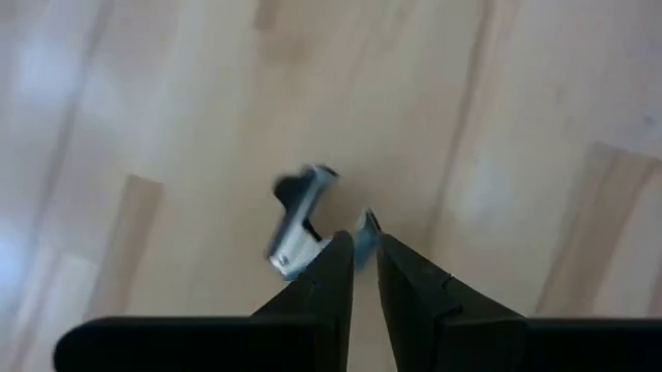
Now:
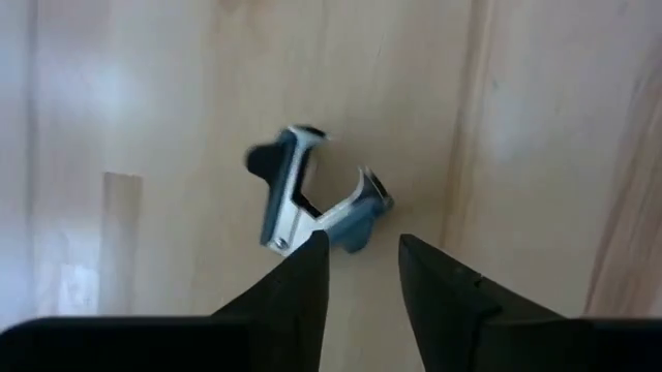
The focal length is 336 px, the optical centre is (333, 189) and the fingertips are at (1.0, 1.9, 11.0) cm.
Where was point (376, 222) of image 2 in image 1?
[371, 250]
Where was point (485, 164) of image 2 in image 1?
[459, 224]
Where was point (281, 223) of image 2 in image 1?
[287, 243]
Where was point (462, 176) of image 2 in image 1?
[439, 230]
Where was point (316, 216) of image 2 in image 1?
[318, 240]
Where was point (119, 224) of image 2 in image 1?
[132, 224]
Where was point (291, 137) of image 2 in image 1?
[312, 174]
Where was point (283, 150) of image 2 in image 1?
[304, 183]
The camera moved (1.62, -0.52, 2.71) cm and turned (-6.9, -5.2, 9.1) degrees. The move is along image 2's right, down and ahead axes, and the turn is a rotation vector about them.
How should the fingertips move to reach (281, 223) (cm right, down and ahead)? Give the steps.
Same point in image 1: (287, 243)
Lens distortion: small
With the camera's turn undone = (287, 243) rotated by (6.9, 5.2, -9.1) degrees = (324, 206)
Disparity in x = 324 - 281 = 43 px
Pixels from centre = 324 - 333 = -9 px
Depth = (focal length * move right - pixels from centre * move ahead) / disparity = (336 * 1.62 - (-9) * 2.71) / 43 = (544.32 - (-24.39)) / 43 = 568.71 / 43 = 13.2 cm
Right of the camera = (x - centre x) * depth / focal length = (281 - 333) * 13.2 / 336 = -2.0 cm
Down from the camera = (y - centre y) * depth / focal length = (223 - 189) * 13.2 / 336 = 1.3 cm
From the fingertips = (right, down, depth) - fingertips = (-2.0, 1.3, 13.2) - (1.0, 1.9, 11.0) = (-3.0, -0.6, 2.2) cm
Between the fingers? no
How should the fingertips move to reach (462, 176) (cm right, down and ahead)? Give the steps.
Same point in image 1: (439, 230)
Lens distortion: small
With the camera's turn undone = (439, 230) rotated by (6.9, 5.2, -9.1) degrees = (475, 170)
Disparity in x = 475 - 462 = 13 px
Pixels from centre = 475 - 333 = 142 px
Depth = (focal length * move right - pixels from centre * move ahead) / disparity = (336 * 1.62 - 142 * 2.71) / 13 = (544.32 - 384.82) / 13 = 159.5 / 13 = 12.3 cm
Right of the camera = (x - centre x) * depth / focal length = (462 - 333) * 12.3 / 336 = 4.7 cm
Down from the camera = (y - centre y) * depth / focal length = (176 - 189) * 12.3 / 336 = -0.5 cm
From the fingertips = (right, down, depth) - fingertips = (4.7, -0.5, 12.3) - (1.0, 1.9, 11.0) = (3.7, -2.4, 1.3) cm
Between the fingers? no
